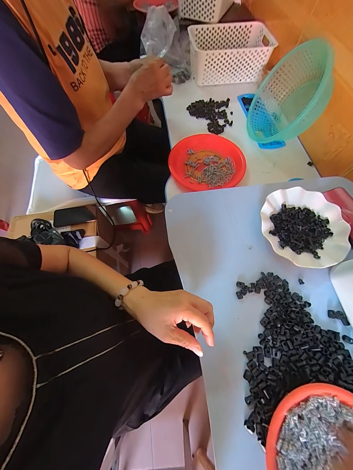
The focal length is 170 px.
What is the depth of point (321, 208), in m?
0.37
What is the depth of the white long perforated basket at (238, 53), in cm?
68.4
